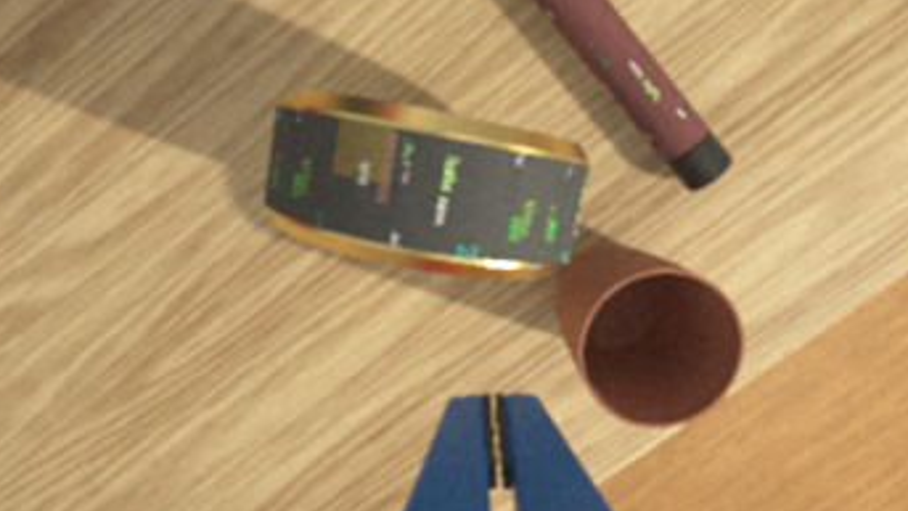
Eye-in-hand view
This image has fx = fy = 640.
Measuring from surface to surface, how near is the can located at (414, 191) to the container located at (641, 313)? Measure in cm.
1.0 cm
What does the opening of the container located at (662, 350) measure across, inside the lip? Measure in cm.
4.2 cm
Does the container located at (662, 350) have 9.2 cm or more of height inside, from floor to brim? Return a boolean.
false
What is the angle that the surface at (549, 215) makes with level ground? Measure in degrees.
46 degrees
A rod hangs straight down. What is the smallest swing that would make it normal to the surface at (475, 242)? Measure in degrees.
19 degrees
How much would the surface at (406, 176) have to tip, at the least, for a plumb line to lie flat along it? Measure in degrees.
85 degrees
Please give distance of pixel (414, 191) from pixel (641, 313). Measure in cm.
12.2 cm
